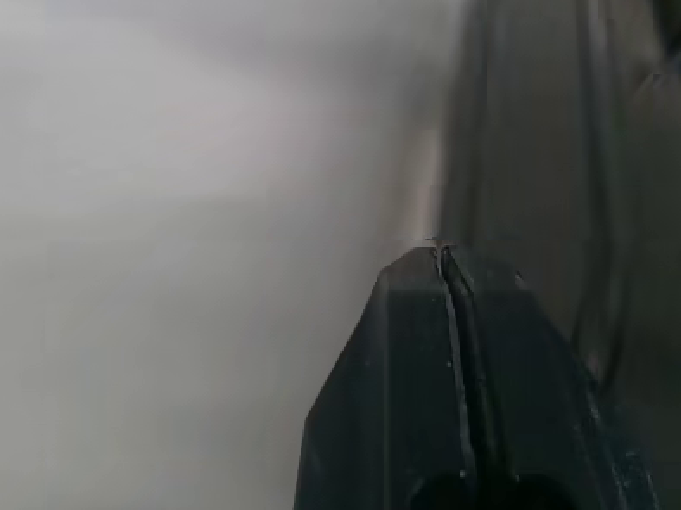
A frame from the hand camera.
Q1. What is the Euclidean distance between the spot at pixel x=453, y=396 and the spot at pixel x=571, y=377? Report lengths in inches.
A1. 0.5 inches

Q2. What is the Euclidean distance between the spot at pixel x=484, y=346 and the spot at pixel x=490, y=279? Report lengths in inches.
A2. 0.5 inches

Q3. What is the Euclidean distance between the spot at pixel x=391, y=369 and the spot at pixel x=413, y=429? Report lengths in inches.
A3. 0.3 inches

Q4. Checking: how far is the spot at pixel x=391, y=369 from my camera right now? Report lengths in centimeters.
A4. 6.6 centimeters

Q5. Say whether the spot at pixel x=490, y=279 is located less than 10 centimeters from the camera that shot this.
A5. Yes

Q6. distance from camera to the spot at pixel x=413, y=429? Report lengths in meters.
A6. 0.061 meters

